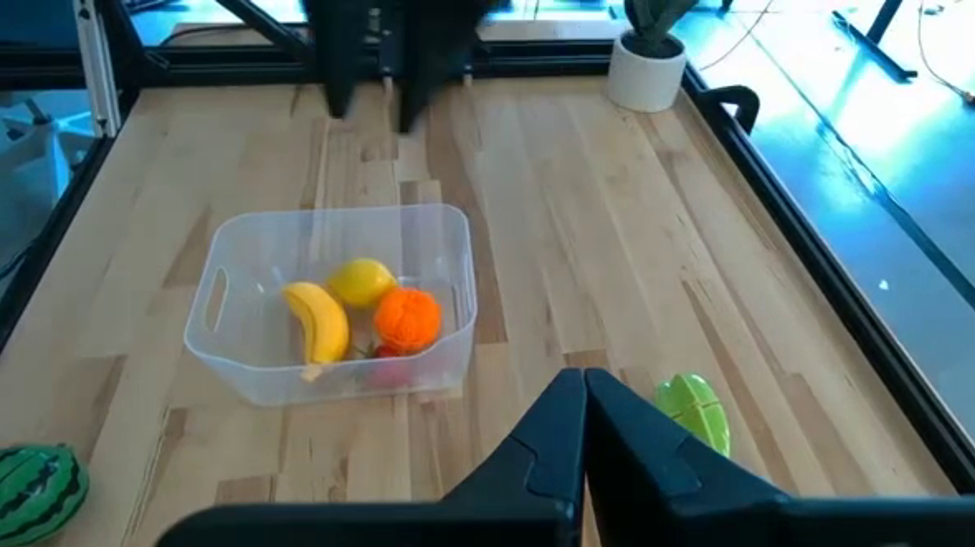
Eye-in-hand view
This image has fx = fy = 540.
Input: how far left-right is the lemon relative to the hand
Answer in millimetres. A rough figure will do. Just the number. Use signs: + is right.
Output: -152
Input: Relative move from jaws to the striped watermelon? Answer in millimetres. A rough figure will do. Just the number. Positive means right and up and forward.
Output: [-297, -155, 157]
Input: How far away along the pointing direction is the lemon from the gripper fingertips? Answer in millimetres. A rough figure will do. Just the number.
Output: 329
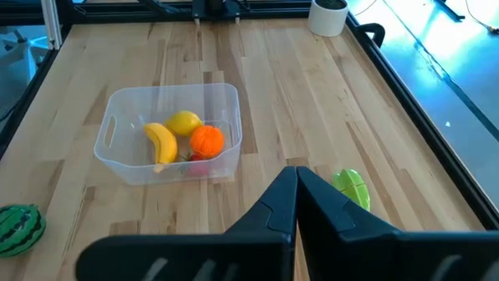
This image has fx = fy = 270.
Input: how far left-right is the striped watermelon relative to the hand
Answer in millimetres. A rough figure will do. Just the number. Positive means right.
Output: -298
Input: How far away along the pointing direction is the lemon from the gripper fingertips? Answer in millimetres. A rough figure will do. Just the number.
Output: 329
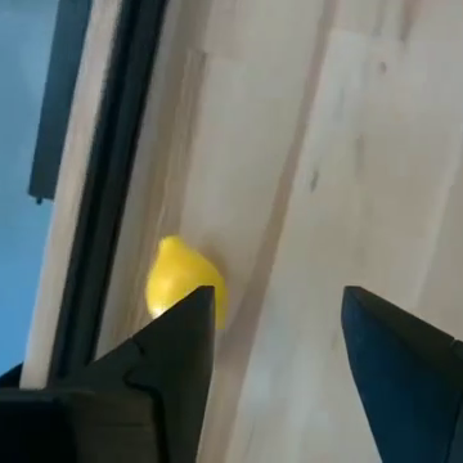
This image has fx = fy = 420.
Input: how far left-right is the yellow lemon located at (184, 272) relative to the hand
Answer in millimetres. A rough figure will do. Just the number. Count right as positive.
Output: -47
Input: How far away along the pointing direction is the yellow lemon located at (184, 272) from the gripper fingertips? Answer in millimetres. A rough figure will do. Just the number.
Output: 119
